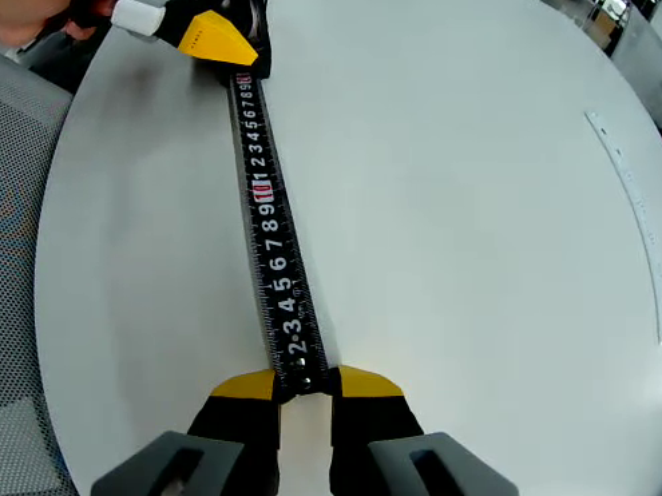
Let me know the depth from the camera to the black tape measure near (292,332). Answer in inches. 4.2 inches.
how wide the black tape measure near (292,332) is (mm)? 21 millimetres.
